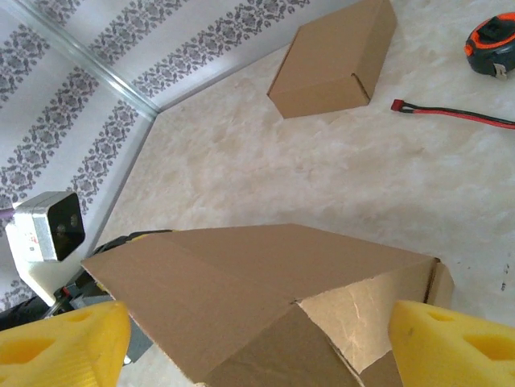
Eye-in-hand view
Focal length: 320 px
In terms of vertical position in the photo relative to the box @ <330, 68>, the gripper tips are further down.
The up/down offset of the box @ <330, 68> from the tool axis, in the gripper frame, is 43 mm up.
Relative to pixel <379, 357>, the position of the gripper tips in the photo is higher.
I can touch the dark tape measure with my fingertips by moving 229 mm to the right, 74 mm up and 271 mm forward.
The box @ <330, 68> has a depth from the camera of 424 mm.
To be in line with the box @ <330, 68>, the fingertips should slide 99 mm to the right.
